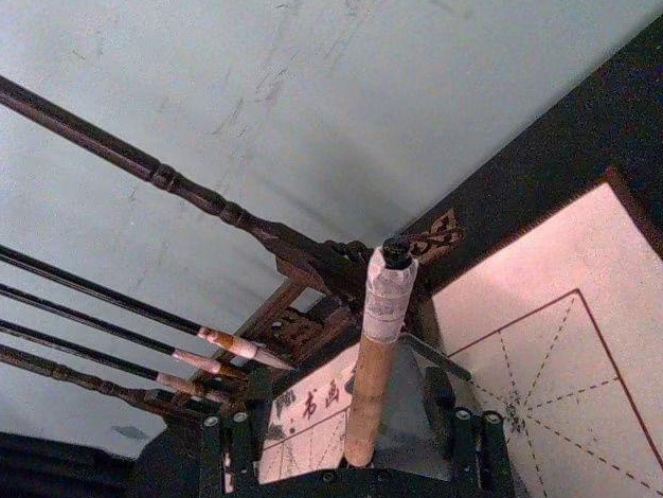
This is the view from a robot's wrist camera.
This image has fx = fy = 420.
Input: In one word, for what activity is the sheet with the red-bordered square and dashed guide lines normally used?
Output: Calligraphy
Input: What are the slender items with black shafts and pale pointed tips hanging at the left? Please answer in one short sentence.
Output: They are brushes hanging from a rack.
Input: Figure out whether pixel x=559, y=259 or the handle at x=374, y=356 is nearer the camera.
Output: the handle at x=374, y=356
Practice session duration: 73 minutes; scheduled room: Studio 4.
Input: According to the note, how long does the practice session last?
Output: 73 minutes
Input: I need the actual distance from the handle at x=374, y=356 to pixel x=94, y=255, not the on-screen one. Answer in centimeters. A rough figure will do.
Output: 40 centimeters
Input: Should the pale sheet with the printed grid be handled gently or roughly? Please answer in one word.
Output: Gently
